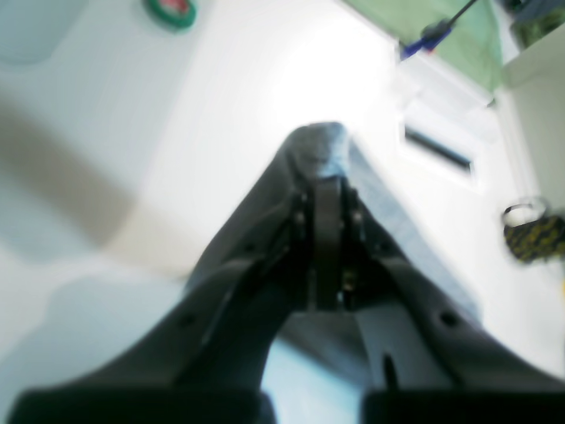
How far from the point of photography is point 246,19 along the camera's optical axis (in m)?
0.432

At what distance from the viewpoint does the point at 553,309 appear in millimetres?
491

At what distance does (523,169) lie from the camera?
2.015 ft

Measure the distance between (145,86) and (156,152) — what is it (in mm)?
75

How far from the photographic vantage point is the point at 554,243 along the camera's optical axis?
46.2 cm

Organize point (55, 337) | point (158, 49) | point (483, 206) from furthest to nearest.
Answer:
point (483, 206) > point (158, 49) > point (55, 337)

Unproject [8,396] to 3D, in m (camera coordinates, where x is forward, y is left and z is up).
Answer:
(0.229, 0.179, -0.122)

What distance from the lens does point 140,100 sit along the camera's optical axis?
1.096ft

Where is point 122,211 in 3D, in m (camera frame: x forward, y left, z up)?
(0.293, 0.136, 0.001)

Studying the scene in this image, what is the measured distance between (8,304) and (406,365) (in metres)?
0.282

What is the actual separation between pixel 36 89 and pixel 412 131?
470 millimetres

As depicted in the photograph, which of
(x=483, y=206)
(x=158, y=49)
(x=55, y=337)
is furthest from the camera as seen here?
(x=483, y=206)

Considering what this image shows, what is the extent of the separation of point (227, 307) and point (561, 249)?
60.6 centimetres

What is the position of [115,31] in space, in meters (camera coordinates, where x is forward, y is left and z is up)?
(0.351, 0.170, 0.185)

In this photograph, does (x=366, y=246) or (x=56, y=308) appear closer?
(x=366, y=246)

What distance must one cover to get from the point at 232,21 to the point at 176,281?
33.3 cm

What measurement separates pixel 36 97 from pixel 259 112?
0.670 feet

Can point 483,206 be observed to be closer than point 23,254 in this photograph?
No

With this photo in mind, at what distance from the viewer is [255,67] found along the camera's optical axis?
409 millimetres

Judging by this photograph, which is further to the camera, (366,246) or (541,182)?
(541,182)

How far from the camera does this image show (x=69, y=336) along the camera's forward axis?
253mm

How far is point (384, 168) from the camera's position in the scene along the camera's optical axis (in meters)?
0.449

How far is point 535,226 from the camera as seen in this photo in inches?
19.25
